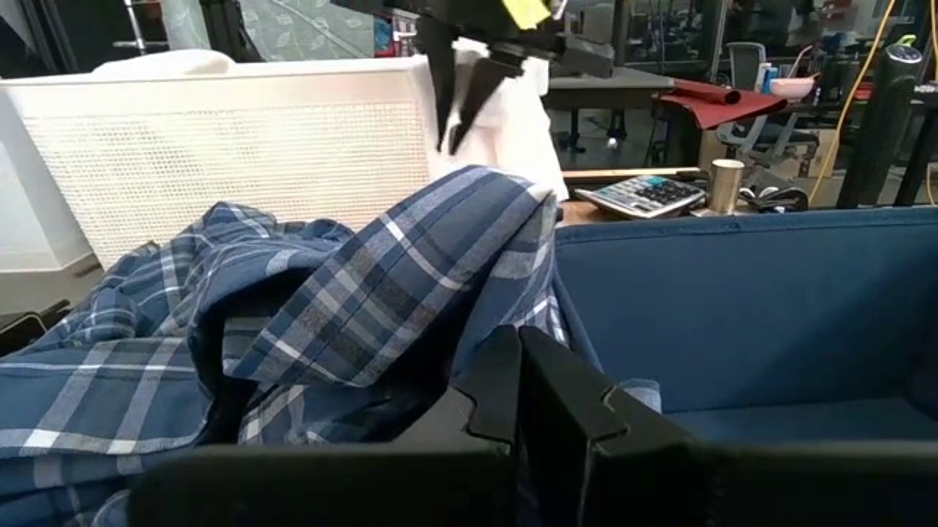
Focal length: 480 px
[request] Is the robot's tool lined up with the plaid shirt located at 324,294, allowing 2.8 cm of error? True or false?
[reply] False
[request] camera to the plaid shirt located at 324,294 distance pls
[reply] 10.6 cm.
